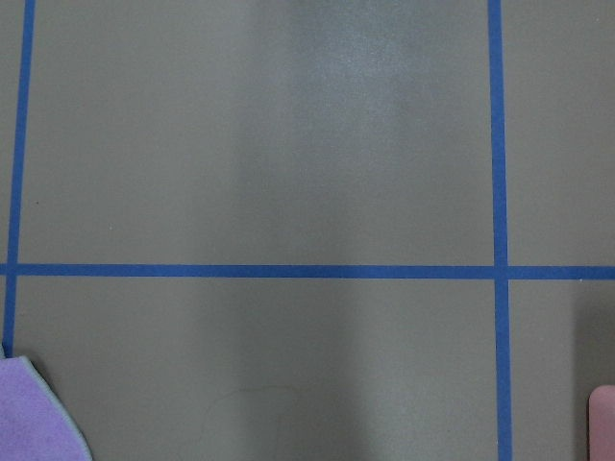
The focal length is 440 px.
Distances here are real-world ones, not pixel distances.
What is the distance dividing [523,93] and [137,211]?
320 millimetres

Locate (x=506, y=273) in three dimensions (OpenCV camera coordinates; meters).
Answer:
(0.148, 0.033, 0.332)

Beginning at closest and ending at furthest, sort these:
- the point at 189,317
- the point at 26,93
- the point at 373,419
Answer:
1. the point at 373,419
2. the point at 189,317
3. the point at 26,93

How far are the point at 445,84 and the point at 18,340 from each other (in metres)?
0.409

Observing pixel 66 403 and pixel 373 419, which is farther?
pixel 66 403

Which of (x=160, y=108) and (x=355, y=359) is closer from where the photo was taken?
(x=355, y=359)

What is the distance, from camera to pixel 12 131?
1.274 ft

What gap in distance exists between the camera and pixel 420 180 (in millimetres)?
344

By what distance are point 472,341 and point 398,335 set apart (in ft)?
0.178

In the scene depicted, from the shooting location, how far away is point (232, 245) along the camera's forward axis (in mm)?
358

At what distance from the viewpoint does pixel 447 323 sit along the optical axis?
1.095 feet

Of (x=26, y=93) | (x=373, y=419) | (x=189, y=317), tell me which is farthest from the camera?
(x=26, y=93)

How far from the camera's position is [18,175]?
1.261ft

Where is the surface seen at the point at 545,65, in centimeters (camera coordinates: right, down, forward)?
(18.1, -12.5, 33.9)

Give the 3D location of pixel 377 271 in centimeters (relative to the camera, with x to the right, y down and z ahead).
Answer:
(5.3, 3.3, 34.3)

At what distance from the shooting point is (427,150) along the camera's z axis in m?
0.345

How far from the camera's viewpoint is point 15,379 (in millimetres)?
358

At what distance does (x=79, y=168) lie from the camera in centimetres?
37.8

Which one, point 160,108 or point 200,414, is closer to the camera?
point 200,414

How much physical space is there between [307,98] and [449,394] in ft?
0.831

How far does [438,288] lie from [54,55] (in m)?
0.382

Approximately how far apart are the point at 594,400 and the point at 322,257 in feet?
0.708

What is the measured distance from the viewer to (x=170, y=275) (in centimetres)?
36.2
